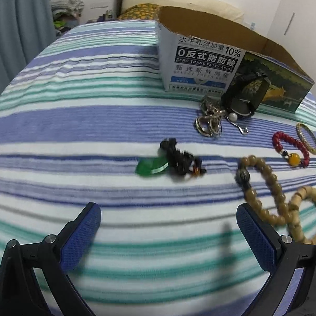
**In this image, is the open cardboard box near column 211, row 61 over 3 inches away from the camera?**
Yes

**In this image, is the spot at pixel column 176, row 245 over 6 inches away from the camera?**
No

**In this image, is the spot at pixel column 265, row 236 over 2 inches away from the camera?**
Yes

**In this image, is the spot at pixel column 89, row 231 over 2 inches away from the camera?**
Yes

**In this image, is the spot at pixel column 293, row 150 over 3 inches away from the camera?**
Yes

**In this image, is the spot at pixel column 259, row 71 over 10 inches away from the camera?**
No

